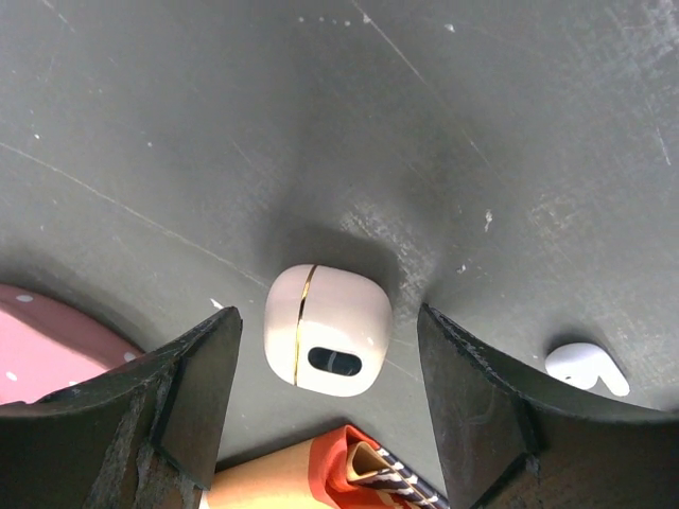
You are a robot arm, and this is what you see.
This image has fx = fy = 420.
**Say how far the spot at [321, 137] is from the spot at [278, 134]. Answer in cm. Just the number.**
1.4

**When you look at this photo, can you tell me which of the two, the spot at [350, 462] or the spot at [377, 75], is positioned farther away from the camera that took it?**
spot at [350, 462]

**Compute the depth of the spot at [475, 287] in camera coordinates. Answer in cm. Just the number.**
14.1

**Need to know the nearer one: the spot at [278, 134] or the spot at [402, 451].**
spot at [278, 134]

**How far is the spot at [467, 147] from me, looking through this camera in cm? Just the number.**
11.5

